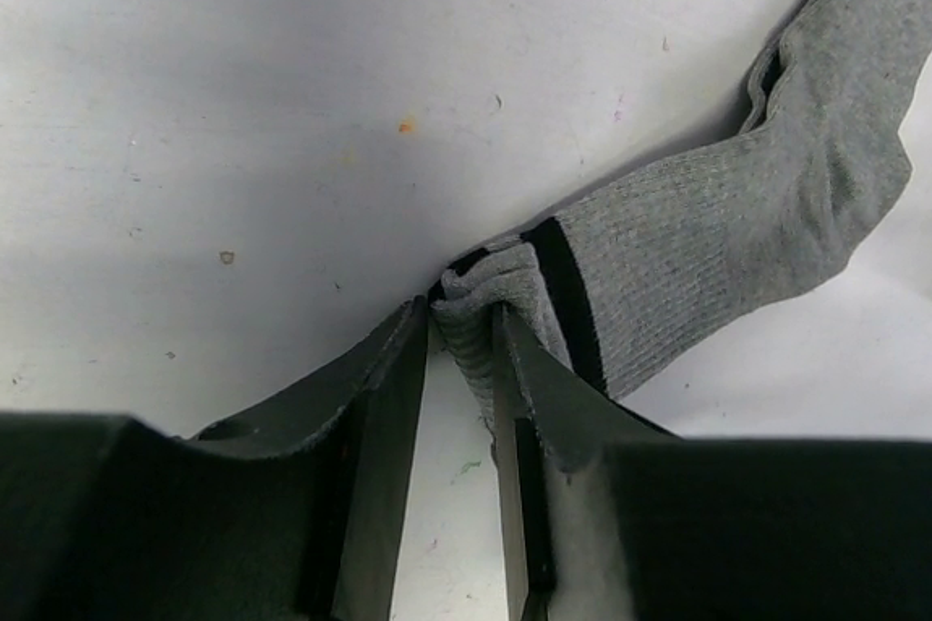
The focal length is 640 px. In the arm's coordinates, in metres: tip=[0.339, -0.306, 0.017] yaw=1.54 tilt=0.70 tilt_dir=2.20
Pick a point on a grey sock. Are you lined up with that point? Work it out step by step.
Grey sock: pixel (723, 237)
Spot straight below the gripper: (452, 314)
Offset right in the picture ≈ 0.091 m
Offset up in the picture ≈ -0.002 m
Picture right, in the arm's axes = (cos(yaw), sin(yaw)) = (cos(1.54), sin(1.54)) = (0.031, 1.000)
Picture up, in the arm's axes = (-sin(yaw), cos(yaw)) = (-1.000, 0.031)
Move = offset right * picture right + offset up * picture up = 0.091 * (0.031, 1.000) + (-0.002) * (-1.000, 0.031) = (0.005, 0.091) m
Goal = tip + move = (0.339, -0.306) + (0.005, 0.091) = (0.344, -0.215) m
Distance to move = sqrt(0.005^2 + 0.091^2) = 0.091 m
Lined up (within 0.02 m)? 0.091 >= 0.02, so no
